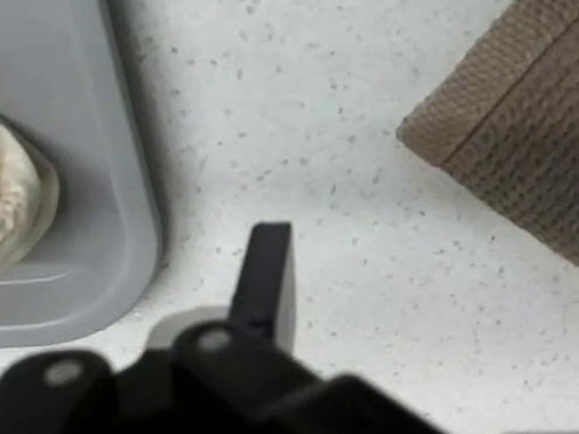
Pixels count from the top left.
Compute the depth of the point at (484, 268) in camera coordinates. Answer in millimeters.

327 millimeters

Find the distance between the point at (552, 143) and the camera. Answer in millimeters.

256 millimeters

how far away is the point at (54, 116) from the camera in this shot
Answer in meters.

0.288 meters

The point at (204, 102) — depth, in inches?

11.3 inches

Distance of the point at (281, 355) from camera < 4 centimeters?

No

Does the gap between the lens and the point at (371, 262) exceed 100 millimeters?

Yes

